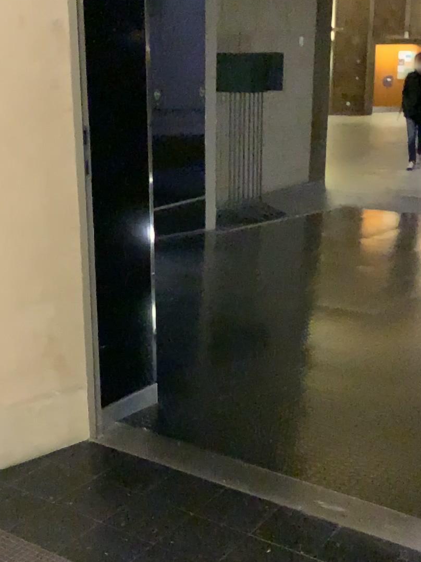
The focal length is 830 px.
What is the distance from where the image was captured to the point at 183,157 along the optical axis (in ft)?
10.6

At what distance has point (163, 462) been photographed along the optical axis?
283 cm

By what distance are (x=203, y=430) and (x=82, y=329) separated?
2.05 ft

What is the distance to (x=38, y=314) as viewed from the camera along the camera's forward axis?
2767 mm

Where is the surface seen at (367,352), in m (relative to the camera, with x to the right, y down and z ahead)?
(0.73, 0.34, 3.88)

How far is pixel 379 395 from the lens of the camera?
11.5 feet

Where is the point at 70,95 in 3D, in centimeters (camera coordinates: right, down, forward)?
(-45, -59, 265)

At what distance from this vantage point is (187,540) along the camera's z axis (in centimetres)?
238

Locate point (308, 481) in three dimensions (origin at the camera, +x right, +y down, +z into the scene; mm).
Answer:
(323, 663, 2733)

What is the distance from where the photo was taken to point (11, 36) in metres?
2.52

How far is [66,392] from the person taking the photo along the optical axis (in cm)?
290

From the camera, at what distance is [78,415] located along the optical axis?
117 inches

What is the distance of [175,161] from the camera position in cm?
323

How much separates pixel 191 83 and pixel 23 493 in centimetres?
160
